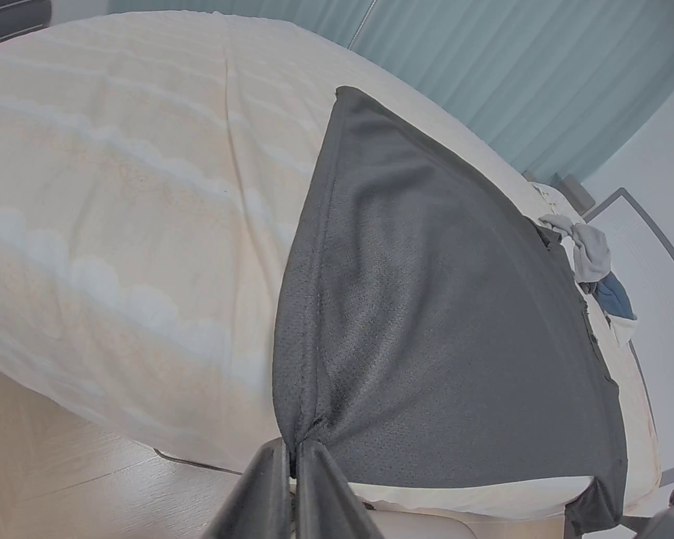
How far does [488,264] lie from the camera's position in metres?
0.254

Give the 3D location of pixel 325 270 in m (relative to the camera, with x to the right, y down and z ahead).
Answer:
(-0.006, 0.000, 0.141)

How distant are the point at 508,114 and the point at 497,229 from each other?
5.350 ft

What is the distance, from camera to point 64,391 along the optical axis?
10.7cm

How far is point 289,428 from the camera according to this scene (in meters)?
0.088

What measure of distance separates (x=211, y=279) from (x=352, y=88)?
388 millimetres

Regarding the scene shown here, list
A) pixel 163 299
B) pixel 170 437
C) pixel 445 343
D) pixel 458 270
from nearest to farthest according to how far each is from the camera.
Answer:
1. pixel 163 299
2. pixel 170 437
3. pixel 445 343
4. pixel 458 270

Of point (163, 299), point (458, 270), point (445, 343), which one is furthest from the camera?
point (458, 270)

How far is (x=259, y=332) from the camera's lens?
0.105m

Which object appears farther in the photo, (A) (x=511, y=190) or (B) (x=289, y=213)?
(A) (x=511, y=190)

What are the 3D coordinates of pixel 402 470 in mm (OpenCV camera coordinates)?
(38, 103, 118)

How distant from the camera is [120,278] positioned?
86mm

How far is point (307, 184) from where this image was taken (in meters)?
0.183

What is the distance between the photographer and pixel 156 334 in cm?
8.7

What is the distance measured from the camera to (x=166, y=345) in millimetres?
88

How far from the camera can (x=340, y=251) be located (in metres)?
0.157

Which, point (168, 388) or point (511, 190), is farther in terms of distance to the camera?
point (511, 190)

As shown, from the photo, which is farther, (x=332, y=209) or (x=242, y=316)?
(x=332, y=209)

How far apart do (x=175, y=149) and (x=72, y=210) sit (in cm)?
7.2

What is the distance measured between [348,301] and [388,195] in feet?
0.375

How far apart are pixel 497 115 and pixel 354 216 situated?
5.936ft

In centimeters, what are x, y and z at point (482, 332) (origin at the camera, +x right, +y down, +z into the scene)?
(11.2, 4.5, 19.3)

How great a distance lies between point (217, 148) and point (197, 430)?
0.168 meters
